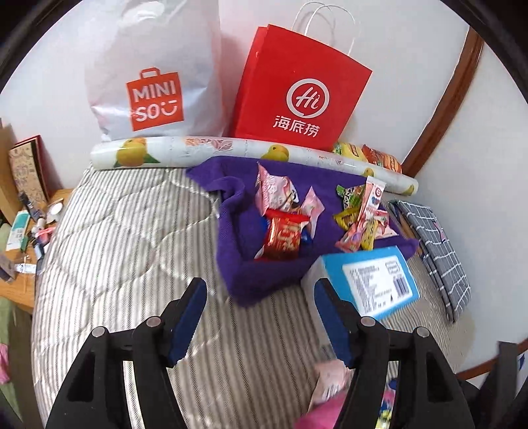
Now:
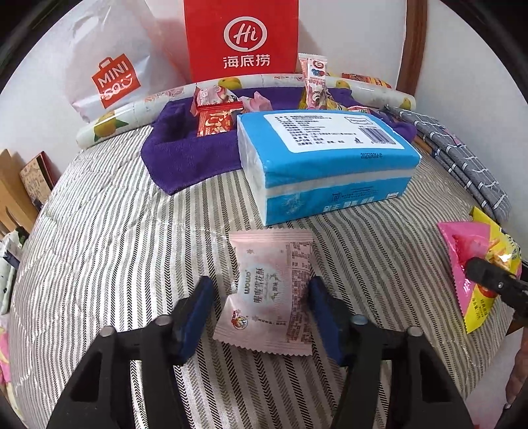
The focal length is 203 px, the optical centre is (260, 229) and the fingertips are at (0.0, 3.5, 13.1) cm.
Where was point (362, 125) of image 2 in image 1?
[394, 276]
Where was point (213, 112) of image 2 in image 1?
[285, 221]
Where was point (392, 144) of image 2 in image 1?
[407, 293]
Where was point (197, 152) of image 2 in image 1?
[277, 278]
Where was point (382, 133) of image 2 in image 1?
[403, 281]
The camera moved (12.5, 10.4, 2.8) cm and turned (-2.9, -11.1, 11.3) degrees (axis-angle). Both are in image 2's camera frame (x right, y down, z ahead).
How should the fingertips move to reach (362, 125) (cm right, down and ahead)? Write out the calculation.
In image 1: (394, 276)
Lens distortion: too large to triangulate
Estimated depth ≈ 15.0 cm
Right of the camera ≈ 9.3 cm
Down from the camera ≈ -9.4 cm
Offset = (right, down, depth) − fingertips = (9.3, -9.4, 15.0) − (0.0, 3.5, 13.1) = (9.3, -12.9, 1.9) cm
Between the fingers? no
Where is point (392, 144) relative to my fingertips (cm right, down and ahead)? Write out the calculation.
In image 1: (407, 293)
Lens distortion: too large to triangulate
Estimated depth ≈ 13.6 cm
Right of the camera ≈ 11.3 cm
Down from the camera ≈ -7.3 cm
Offset = (right, down, depth) − fingertips = (11.3, -7.3, 13.6) − (0.0, 3.5, 13.1) = (11.3, -10.8, 0.5) cm
Between the fingers? no
